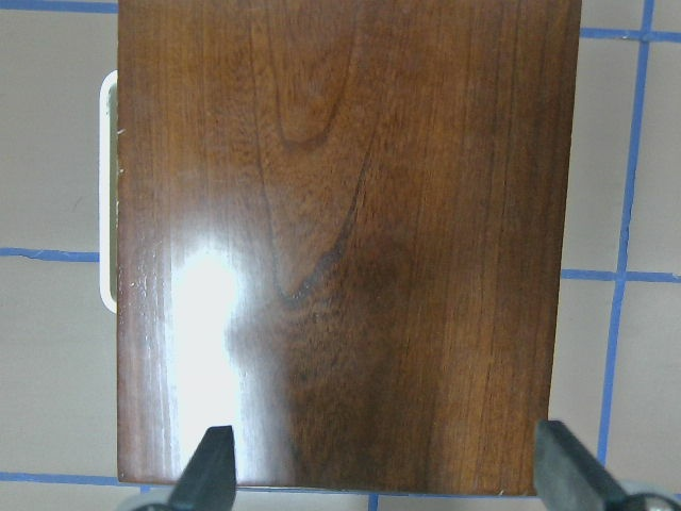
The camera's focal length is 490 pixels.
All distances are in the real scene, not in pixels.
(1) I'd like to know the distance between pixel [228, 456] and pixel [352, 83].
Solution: 21.0 cm.
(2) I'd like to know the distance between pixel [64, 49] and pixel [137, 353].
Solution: 35.5 cm.
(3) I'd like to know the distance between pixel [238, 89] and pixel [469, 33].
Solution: 13.3 cm.
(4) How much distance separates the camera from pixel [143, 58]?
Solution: 27.4 cm.
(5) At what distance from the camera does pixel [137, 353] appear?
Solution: 28.8 cm.
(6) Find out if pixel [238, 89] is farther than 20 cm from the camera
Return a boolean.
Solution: True
